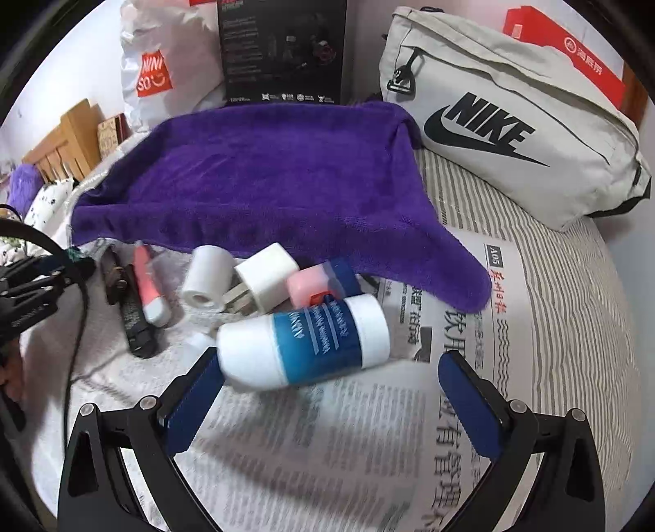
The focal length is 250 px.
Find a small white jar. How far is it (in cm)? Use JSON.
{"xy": [205, 276], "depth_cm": 12.7}
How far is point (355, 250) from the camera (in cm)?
14.5
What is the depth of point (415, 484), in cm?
8.9
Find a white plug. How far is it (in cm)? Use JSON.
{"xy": [266, 276], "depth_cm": 13.0}
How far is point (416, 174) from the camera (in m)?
0.17
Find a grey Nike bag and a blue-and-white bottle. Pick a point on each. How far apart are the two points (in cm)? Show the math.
Grey Nike bag: at (511, 135), depth: about 17.7 cm
Blue-and-white bottle: at (303, 340), depth: about 10.2 cm
Gap in the image plane: about 25.9 cm
Depth gap = 17.7 - 10.2 = 7.5 cm
Total distance = sqrt(gap in the image plane^2 + depth gap^2) = sqrt(25.9^2 + 7.5^2) = 27.0 cm
